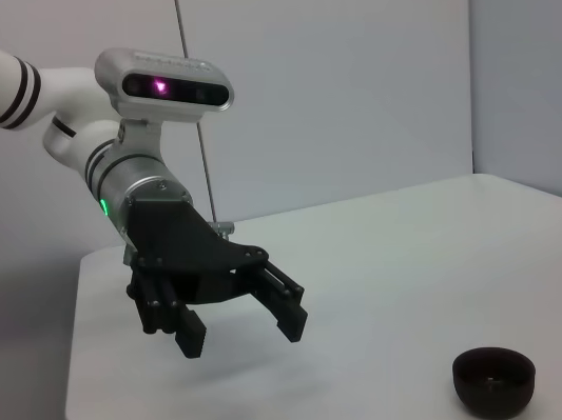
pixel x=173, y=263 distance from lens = 41.5 centimetres
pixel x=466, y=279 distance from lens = 61.2 centimetres
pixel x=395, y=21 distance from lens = 86.3 centimetres
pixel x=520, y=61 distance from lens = 82.4 centimetres
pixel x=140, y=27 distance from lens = 78.0 centimetres
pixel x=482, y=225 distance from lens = 74.8 centimetres
